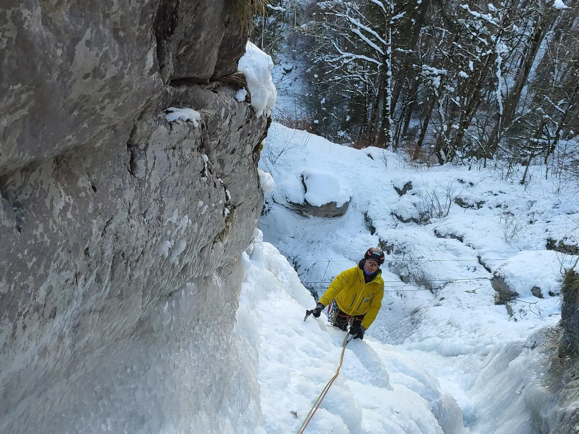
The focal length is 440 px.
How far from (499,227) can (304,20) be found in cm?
1190

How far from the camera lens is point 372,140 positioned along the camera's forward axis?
51.2 feet

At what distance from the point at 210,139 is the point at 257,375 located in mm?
1739

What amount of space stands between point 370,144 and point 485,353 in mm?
10293

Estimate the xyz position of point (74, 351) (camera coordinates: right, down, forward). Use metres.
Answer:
(-0.84, 0.52, 1.66)

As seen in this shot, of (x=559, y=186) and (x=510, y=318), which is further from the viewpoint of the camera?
(x=559, y=186)

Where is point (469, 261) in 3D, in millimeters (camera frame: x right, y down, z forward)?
(3217, 801, 8169)

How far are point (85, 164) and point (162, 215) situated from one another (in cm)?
50

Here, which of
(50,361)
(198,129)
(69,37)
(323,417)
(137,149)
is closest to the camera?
(69,37)

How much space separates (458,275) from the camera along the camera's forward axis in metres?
7.90

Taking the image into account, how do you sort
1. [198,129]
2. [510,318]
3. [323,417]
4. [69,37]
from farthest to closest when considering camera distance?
[510,318] → [323,417] → [198,129] → [69,37]

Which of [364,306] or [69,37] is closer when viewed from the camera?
[69,37]

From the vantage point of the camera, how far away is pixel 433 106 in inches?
572

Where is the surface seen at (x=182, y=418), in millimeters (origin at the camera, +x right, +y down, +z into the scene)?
(-543, 1021, 2182)

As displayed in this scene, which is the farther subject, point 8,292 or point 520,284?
point 520,284

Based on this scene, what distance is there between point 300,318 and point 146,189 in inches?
107

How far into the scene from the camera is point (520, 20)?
38.4ft

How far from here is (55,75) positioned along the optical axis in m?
1.17

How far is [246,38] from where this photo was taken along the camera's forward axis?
2.44 m

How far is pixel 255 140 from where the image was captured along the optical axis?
2.97 m

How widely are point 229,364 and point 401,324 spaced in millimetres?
5357

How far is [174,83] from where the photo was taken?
214 cm

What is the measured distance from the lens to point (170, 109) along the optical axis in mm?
2022
